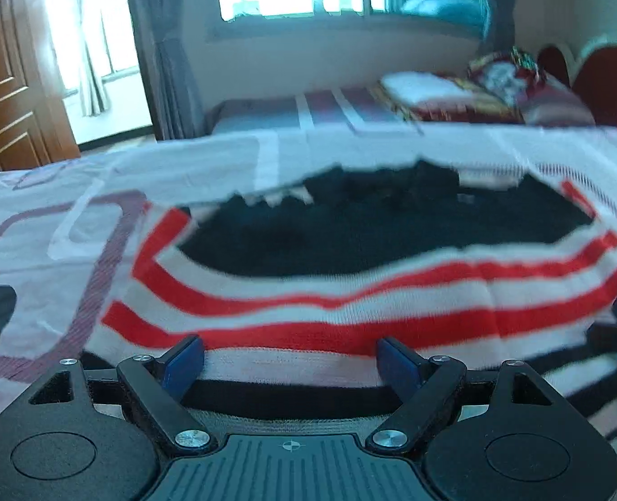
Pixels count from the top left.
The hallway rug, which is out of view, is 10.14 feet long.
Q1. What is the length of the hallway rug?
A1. 10.14 feet

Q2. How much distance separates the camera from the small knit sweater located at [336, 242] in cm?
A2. Roughly 24.0 centimeters.

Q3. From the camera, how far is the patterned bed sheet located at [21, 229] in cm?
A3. Approximately 30.4 centimeters.

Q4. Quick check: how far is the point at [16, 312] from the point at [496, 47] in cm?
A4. roughly 233.7 centimeters

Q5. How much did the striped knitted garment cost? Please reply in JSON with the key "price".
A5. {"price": "can't tell from the photo"}

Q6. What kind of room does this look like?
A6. A bedroom

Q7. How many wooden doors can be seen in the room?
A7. One

